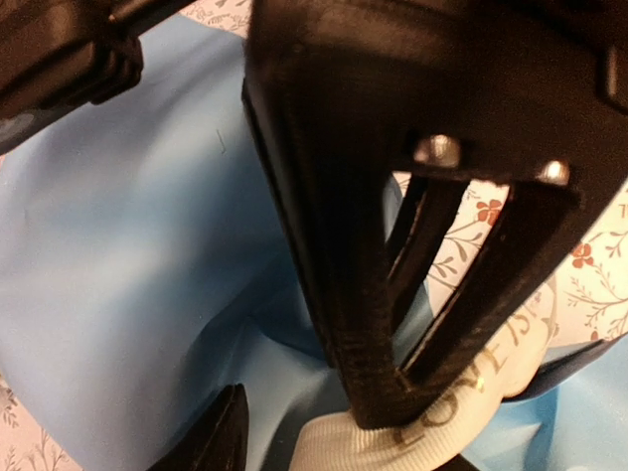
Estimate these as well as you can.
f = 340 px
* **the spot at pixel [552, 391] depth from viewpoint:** 88 mm
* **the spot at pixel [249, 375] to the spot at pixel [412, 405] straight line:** 55 mm
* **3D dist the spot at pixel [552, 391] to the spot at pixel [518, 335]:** 44 mm
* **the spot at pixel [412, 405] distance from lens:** 67 mm
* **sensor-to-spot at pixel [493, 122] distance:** 32 mm
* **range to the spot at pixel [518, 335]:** 73 mm
